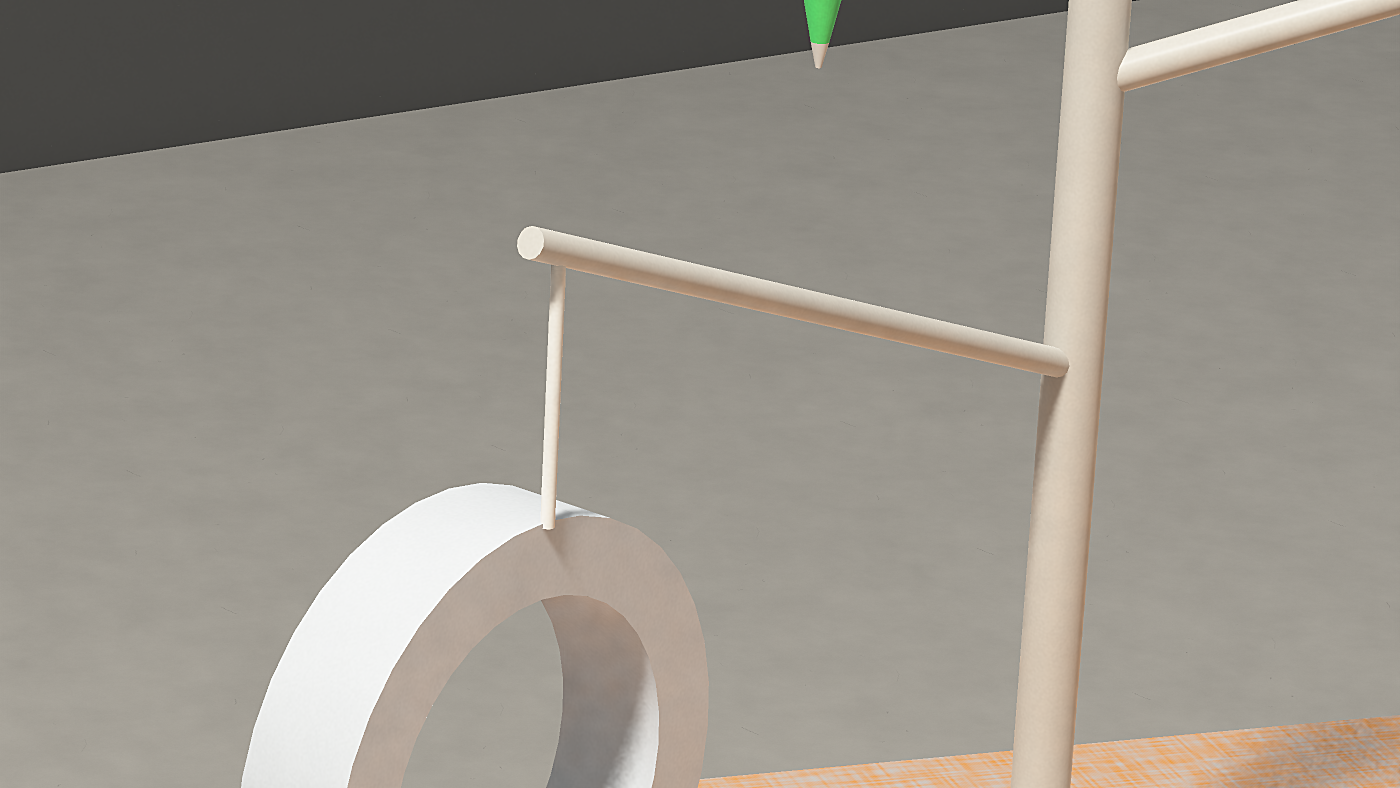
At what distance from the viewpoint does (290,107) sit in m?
4.506

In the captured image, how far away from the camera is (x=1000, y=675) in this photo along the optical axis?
341.5 centimetres

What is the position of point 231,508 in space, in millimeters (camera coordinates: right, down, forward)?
(-320, 78, 3636)

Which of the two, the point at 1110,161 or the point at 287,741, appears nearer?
the point at 287,741

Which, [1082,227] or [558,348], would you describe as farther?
[1082,227]

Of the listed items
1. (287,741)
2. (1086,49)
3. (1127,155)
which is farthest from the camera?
(1127,155)

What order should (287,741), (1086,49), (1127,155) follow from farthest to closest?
(1127,155), (1086,49), (287,741)

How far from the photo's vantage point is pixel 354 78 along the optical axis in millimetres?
4538

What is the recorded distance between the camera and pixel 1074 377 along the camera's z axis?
1.088m

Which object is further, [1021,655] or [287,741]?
[1021,655]

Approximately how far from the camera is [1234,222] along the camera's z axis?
4391mm

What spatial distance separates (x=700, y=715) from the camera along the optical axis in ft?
3.356

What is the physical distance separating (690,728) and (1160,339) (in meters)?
3.089

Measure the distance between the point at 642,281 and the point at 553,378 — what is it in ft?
0.087

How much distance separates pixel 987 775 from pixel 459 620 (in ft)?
1.073

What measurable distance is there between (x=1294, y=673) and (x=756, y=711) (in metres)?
0.366

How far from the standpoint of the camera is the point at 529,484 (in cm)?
371.0

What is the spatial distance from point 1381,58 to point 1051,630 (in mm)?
3859

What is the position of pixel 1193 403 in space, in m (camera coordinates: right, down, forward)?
(0.366, 0.007, 3.947)

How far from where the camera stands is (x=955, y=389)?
12.961 ft

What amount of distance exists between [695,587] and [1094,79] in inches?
97.57

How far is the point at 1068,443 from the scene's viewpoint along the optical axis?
1.093m

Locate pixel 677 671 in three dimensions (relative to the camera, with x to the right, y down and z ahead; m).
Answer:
(-0.004, 0.053, 1.013)
